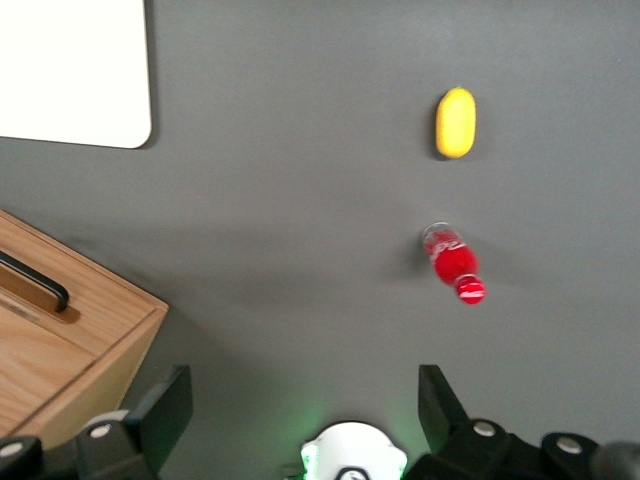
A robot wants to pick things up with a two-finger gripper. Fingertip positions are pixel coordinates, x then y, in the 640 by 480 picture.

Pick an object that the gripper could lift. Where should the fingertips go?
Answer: [[442, 290], [482, 265]]

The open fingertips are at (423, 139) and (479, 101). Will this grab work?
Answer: Yes

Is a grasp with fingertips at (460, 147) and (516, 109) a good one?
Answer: No

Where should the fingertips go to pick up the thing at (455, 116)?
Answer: [[427, 124], [477, 121]]

